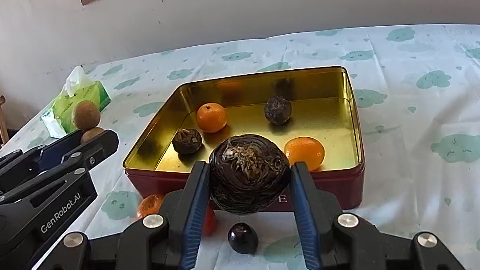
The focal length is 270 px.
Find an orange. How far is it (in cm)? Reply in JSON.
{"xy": [307, 149], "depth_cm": 25.6}
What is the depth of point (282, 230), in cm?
21.9
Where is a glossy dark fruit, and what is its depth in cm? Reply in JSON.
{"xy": [242, 237], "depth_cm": 20.1}
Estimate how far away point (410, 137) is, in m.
0.27
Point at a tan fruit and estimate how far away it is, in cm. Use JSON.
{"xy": [85, 115], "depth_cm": 19.1}
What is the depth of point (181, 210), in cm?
8.5
